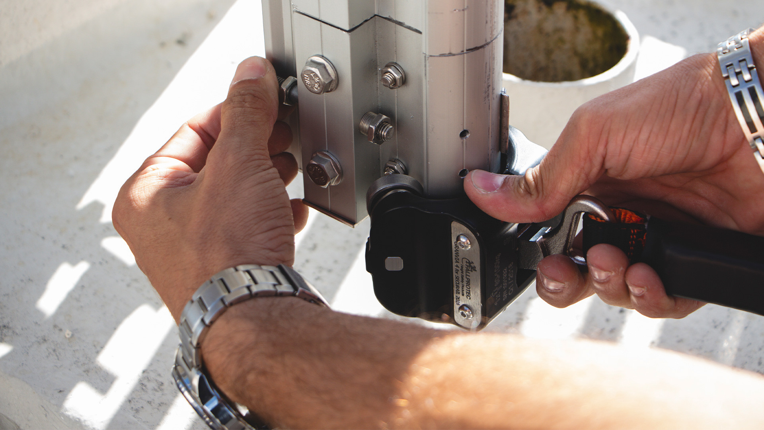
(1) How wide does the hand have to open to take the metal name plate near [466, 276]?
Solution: 0.014 m
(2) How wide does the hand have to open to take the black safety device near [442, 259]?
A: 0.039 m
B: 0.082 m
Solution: B
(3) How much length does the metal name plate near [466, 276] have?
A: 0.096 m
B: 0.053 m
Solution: B
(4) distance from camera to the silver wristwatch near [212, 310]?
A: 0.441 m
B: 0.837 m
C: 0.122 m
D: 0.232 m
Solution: A
